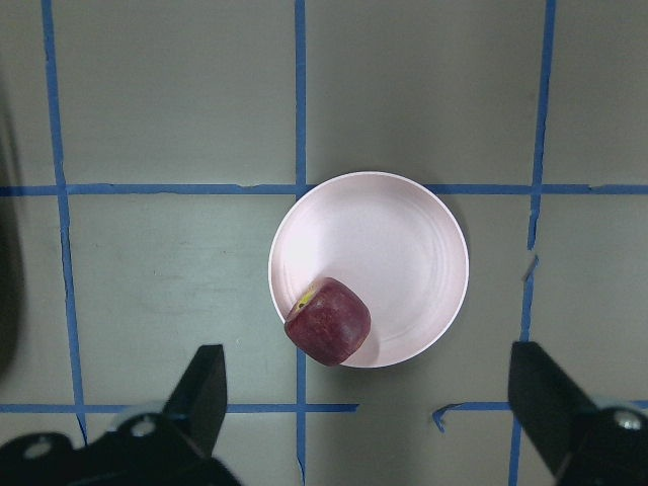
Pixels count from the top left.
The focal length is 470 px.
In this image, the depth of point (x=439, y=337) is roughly 0.505 m.
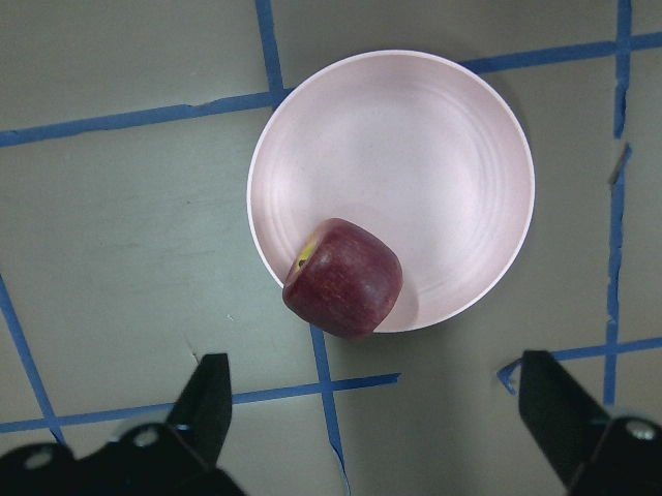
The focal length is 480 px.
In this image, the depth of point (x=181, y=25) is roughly 0.319 m.
